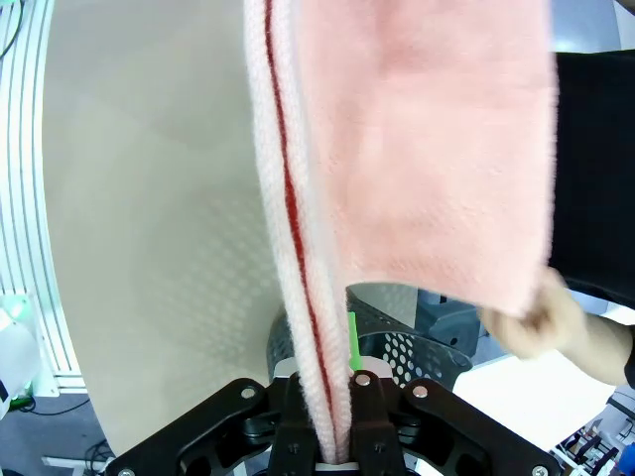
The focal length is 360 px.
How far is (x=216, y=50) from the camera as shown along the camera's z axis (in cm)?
43.6

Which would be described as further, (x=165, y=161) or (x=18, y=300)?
(x=18, y=300)

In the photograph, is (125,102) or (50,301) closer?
(125,102)

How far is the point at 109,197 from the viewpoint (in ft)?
1.438

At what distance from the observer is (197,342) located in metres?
0.526

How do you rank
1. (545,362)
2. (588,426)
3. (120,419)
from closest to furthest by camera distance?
(120,419)
(545,362)
(588,426)

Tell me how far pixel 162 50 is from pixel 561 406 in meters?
1.464

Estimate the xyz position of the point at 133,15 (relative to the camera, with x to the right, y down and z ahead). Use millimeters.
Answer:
(-262, -323, 384)

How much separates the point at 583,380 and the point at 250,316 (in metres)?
1.220

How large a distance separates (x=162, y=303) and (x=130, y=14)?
1.410ft

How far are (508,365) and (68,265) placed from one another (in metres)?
0.954

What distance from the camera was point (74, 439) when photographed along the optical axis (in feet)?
4.504

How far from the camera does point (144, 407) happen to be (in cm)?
52.3

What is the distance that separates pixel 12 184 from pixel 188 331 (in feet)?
1.475

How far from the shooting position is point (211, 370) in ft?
1.784

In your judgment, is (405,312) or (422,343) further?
(405,312)

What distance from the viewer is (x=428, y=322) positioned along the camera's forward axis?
130.3 cm

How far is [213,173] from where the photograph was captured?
477 mm

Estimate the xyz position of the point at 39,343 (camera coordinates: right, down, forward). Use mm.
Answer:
(-575, 203, 557)

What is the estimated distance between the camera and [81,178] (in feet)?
1.375

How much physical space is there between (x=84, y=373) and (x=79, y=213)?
0.265m

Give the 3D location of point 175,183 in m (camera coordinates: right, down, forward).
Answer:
(-0.199, -0.084, 0.464)

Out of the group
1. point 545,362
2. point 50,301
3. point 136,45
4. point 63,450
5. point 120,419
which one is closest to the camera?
point 136,45
